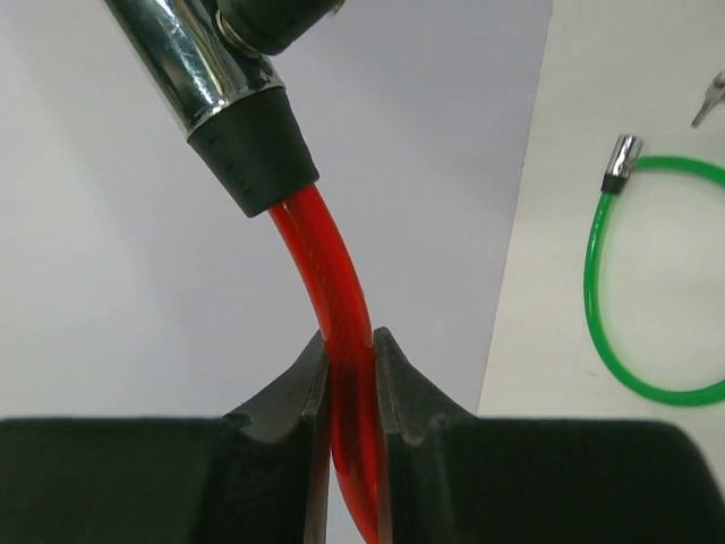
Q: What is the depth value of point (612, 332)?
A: It's roughly 43.0 centimeters from the lens.
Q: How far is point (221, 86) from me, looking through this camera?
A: About 8.7 centimeters from the camera.
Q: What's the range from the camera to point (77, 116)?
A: I'd say 46.7 centimeters.
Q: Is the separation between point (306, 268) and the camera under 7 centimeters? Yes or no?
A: No.
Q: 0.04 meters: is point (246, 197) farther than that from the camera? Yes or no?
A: Yes.
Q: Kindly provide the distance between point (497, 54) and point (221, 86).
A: 62.3 centimeters
